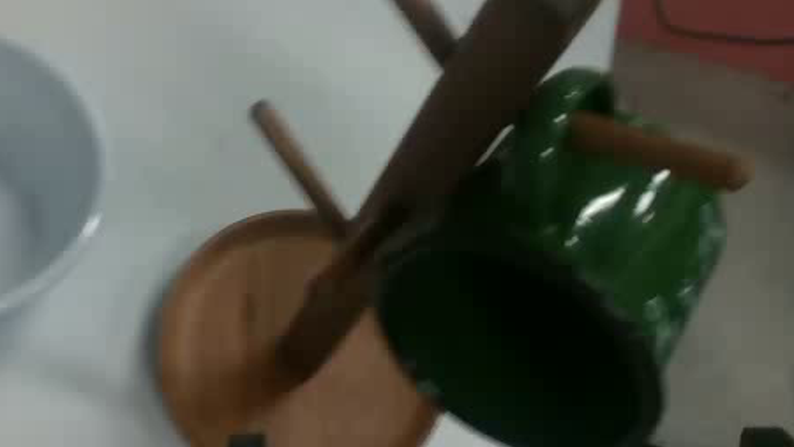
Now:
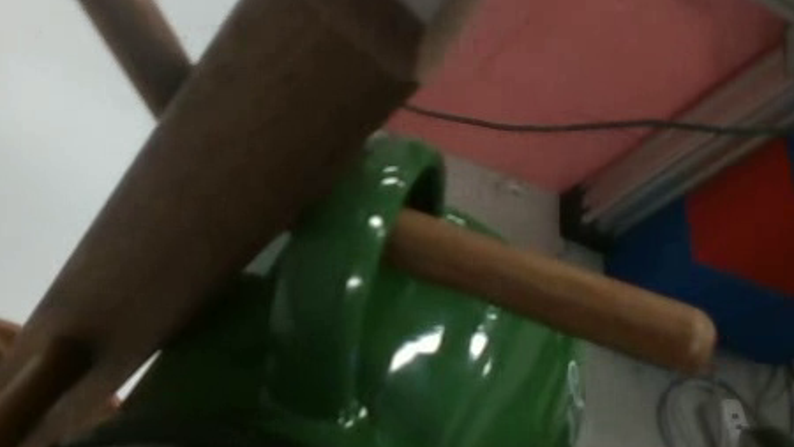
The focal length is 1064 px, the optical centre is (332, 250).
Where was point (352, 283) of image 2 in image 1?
[545, 153]
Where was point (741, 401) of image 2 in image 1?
out of view
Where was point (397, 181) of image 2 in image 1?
[570, 102]
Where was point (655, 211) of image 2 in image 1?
out of view
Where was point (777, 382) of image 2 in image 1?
out of view
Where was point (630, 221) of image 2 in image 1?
out of view
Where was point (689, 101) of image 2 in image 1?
out of view
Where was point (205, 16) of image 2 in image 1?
out of view
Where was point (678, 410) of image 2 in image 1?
out of view
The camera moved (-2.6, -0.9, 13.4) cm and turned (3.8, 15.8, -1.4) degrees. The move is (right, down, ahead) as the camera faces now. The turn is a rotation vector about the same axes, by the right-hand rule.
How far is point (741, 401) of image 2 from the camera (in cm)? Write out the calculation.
Match in image 1: out of view, so can't triangulate
Depth by eye ≈ 138.3 cm
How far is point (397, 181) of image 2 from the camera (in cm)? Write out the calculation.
Match in image 1: (570, 102)
Lens distortion: small
Corrected for the turn = (570, 102) rotated by (-3.8, -15.8, 1.4) degrees = (275, 178)
Parallax in x = 275 − 397 = -122 px
Pixels from centre = 275 − 332 = -57 px
Depth = (focal length × move right − pixels from centre × move ahead) / parallax = (1064 × (-2.6) − (-57) × 13.4) / (-122) = (-2766.4 − (-763.8)) / (-122) = -2002.6 / (-122) = 16.4 cm
